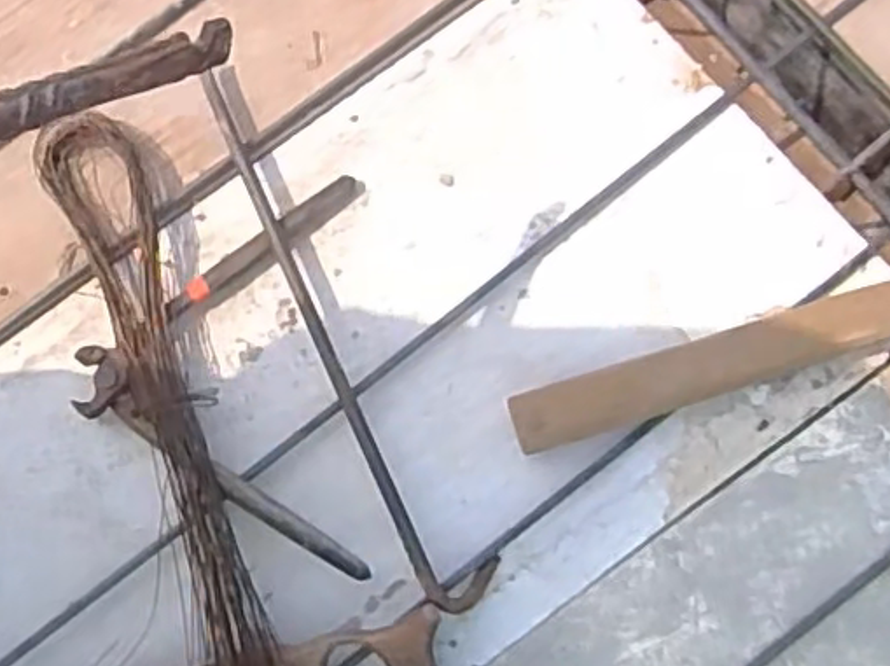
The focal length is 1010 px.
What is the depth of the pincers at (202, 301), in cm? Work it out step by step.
Edges: (351, 176), (353, 580)
True size ~ 25.0 cm
Size in pixels = sqrt((353 - 351)**2 + (580 - 176)**2) = 404 px
Depth = focal length * true size / size in pixels = 1010 * 25.0 / 404 = 62.5 cm
